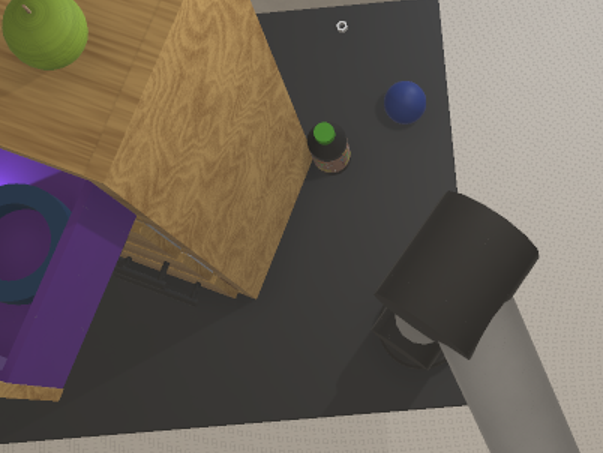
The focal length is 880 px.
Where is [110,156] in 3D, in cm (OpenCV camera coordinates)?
(-15.3, -5.6, 73.5)

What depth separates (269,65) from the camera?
1.038 m

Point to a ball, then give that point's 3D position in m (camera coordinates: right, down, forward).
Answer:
(405, 102), at (0.159, -0.189, 1.347)

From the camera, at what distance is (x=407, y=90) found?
135.0cm

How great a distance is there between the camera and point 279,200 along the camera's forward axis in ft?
4.273

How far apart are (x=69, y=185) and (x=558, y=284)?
4.695 feet

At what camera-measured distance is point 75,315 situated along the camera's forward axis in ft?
2.748

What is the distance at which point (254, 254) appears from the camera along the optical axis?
1.268 m

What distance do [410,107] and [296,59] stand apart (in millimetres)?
223

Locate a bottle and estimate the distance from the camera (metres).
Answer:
(329,147), 1.307 metres

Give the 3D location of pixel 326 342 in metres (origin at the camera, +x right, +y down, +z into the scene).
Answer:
(0.038, 0.178, 1.347)

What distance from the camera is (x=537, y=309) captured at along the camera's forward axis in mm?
2045

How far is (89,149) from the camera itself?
73.9cm

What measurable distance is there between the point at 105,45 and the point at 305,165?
25.54 inches

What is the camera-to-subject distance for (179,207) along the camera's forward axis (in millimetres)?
915
